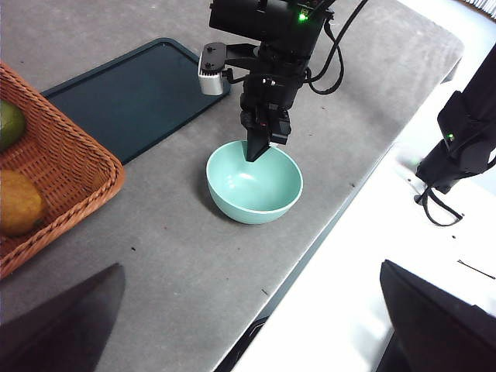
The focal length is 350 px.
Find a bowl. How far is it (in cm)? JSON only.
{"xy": [254, 182], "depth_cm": 48.3}
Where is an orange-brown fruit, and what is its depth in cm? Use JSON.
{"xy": [18, 203], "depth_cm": 34.8}
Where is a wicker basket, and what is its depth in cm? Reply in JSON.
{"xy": [70, 174], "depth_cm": 42.2}
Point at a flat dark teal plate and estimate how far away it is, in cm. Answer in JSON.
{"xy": [139, 92], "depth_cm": 53.5}
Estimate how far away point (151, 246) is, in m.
0.41
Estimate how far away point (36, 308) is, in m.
0.09
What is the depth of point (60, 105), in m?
0.49
